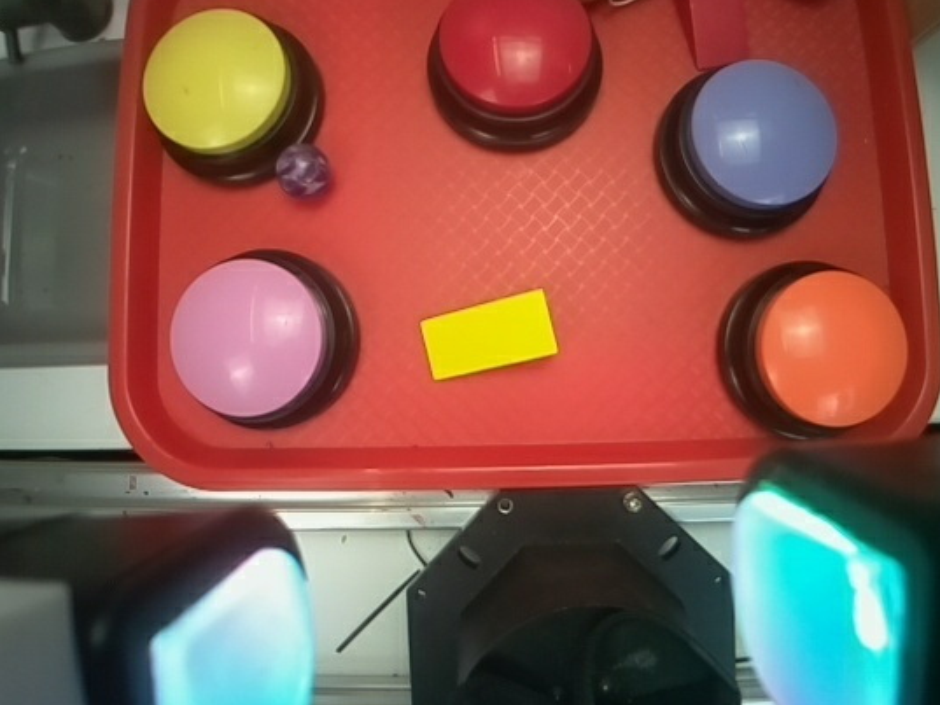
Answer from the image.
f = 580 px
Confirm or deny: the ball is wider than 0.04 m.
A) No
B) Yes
A
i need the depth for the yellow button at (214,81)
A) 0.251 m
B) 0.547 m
A
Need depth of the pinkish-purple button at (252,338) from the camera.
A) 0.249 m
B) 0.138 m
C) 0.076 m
A
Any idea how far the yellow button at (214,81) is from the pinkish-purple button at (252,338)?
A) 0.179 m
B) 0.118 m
B
